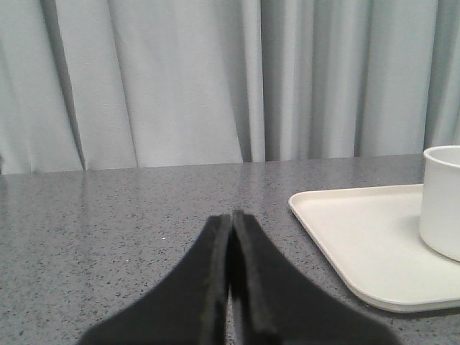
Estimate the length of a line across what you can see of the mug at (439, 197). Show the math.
Physical span ≈ 10.2 cm
Opposite edges: (439, 146), (439, 253)
Span in pixels = 253 − 146 = 107 px
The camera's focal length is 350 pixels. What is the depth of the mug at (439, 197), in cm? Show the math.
Depth = focal length × physical span / span in pixels = 350 × 10.2 / 107 = 33.4 cm
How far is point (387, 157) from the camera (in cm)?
66.0
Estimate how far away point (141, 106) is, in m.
0.617
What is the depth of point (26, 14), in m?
0.537
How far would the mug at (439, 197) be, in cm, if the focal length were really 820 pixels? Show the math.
Depth = focal length × physical span / span in pixels = 820 × 10.2 / 107 = 78.2 cm
